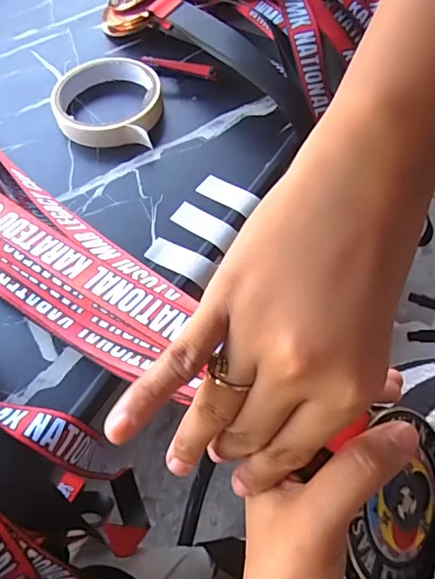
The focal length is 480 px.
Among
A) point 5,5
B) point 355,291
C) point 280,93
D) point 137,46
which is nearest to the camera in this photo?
point 355,291

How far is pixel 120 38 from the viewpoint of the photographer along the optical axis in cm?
44.4

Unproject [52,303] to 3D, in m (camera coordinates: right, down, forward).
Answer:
(-0.097, 0.008, 0.283)

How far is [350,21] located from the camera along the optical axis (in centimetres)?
38.1

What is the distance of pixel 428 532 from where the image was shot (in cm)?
23.4

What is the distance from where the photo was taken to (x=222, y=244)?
1.051ft

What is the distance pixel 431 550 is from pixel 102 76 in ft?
1.328

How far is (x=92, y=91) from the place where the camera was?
41.1 cm

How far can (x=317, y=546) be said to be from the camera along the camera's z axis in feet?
0.611

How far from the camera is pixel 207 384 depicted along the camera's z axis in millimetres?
189

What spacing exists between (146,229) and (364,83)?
192mm

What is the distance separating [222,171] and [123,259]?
11.3 cm

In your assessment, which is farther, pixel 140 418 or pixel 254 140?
pixel 254 140

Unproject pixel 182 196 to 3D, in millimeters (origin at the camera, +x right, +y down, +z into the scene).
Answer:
(-25, -67, 342)

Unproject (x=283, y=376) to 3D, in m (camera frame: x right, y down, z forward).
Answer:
(0.023, 0.030, 0.171)

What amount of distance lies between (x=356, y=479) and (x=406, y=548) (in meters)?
0.063

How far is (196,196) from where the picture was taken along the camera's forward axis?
342mm

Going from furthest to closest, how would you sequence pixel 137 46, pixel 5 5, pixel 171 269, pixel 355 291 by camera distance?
1. pixel 5 5
2. pixel 137 46
3. pixel 171 269
4. pixel 355 291

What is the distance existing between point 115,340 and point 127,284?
0.102ft

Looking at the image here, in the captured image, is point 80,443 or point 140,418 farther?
point 80,443

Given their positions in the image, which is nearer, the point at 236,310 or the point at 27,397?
the point at 236,310

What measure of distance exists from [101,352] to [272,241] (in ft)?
0.435

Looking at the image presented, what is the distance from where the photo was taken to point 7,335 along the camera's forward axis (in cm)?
29.7
